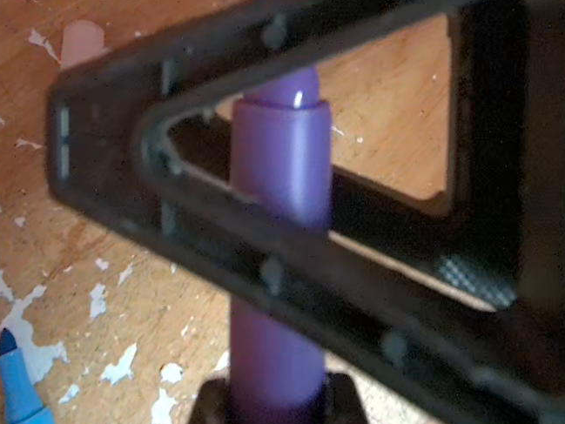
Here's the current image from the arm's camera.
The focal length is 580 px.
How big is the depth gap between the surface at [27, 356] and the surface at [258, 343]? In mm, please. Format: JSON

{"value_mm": 127}

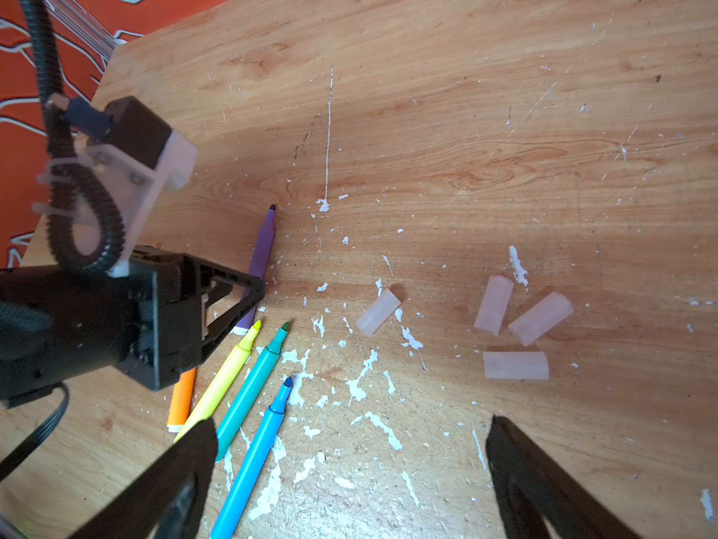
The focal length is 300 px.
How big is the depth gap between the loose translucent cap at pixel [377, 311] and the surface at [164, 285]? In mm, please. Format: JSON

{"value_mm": 61}

